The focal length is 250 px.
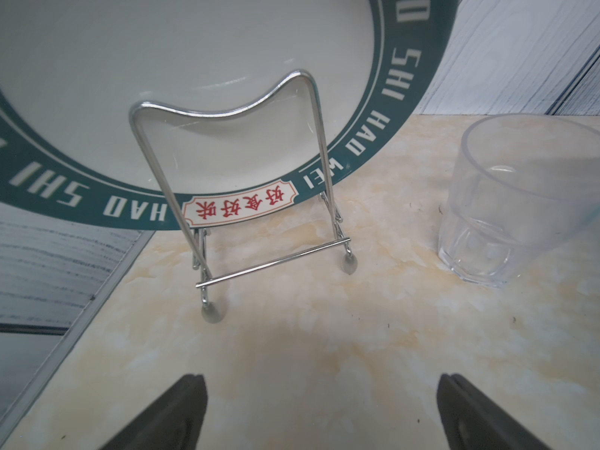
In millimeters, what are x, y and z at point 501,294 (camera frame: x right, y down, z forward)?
(149, 48, 176)

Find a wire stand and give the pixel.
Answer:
[275, 262]

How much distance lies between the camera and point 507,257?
5.75 inches

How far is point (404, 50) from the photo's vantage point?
11.0 cm

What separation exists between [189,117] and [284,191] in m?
0.091

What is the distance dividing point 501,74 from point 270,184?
1.123 ft

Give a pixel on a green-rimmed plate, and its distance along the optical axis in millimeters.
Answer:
(179, 78), 104 millimeters

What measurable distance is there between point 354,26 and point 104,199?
145 mm

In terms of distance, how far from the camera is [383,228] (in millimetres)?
227

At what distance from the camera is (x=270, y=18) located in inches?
3.78

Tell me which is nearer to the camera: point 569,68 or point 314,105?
point 314,105

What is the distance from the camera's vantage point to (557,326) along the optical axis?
0.518ft

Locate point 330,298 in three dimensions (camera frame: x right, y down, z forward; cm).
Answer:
(2.5, 5.3, 19.1)

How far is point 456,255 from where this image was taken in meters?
0.180

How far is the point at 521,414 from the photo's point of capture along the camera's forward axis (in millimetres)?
132

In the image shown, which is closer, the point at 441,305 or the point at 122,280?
the point at 441,305

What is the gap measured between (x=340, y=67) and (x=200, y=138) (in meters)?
0.076

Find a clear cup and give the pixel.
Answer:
(521, 202)

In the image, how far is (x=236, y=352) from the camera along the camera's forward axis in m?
0.174

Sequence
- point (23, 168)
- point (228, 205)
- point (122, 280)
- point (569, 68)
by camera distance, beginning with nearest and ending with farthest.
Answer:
point (23, 168)
point (228, 205)
point (122, 280)
point (569, 68)
